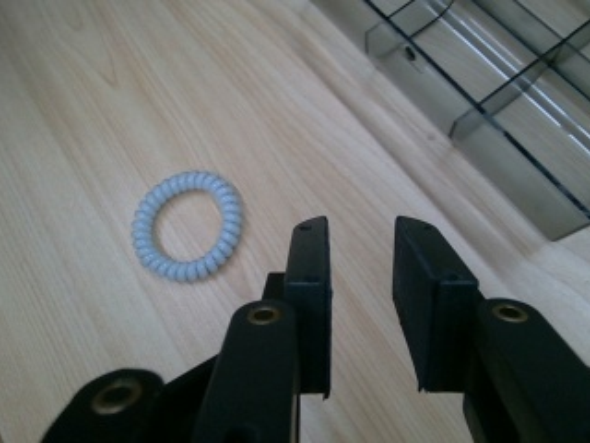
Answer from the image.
the surface at <181, 329> range from camera ... 0.182 m
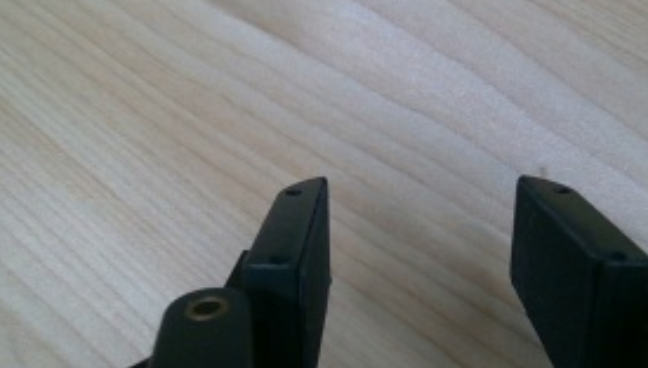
the surface at <102, 114> range from camera ... 0.140 m
